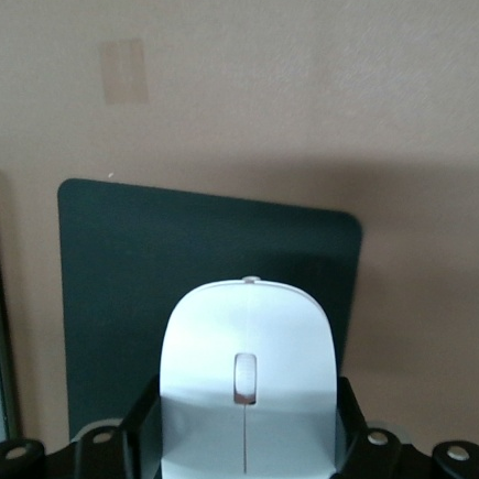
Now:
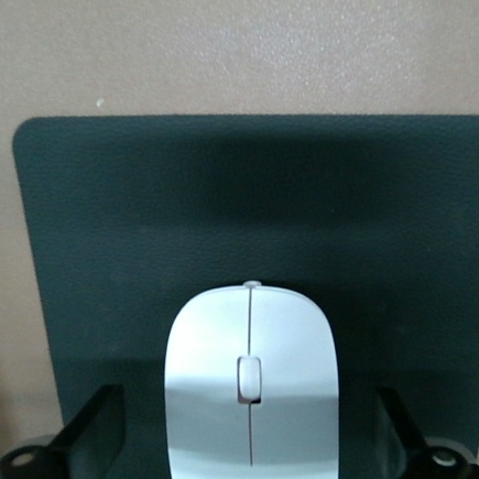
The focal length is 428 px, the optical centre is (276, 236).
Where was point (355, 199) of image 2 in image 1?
[257, 251]
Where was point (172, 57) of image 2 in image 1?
[155, 154]
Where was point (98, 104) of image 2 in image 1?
[109, 175]
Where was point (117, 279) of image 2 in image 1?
[110, 280]
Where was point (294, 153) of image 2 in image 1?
[222, 218]
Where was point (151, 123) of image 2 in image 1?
[139, 190]
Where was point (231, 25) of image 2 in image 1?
[190, 140]
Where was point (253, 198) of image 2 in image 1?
[196, 242]
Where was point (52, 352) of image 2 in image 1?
[65, 322]
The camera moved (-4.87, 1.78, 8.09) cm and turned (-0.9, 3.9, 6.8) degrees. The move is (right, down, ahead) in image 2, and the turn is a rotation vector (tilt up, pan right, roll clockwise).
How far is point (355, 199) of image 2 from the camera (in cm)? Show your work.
Same point in image 1: (257, 251)
Lens distortion: small
Corrected for the turn = (257, 251) rotated by (0.9, -3.9, -6.8) degrees = (229, 248)
Disparity in x = 229 − 355 = -126 px
Pixels from centre = 229 − 276 = -47 px
Depth = (focal length × move right − pixels from centre × move ahead) / disparity = (428 × (-4.87) − (-47) × 8.09) / (-126) = (-2084.36 − (-380.23)) / (-126) = -1704.13 / (-126) = 13.5 cm
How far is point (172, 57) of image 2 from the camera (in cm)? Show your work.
Same point in image 1: (155, 154)
Lens distortion: small
Corrected for the turn = (155, 154) rotated by (0.9, -3.9, -6.8) degrees = (113, 162)
Disparity in y = 162 − 57 = 105 px
Pixels from centre = 162 − 236 = -74 px
Depth = (focal length × move down − pixels from centre × move ahead) / disparity = (428 × 1.78 − (-74) × 8.09) / 105 = (761.84 − (-598.66)) / 105 = 1360.5 / 105 = 13.0 cm
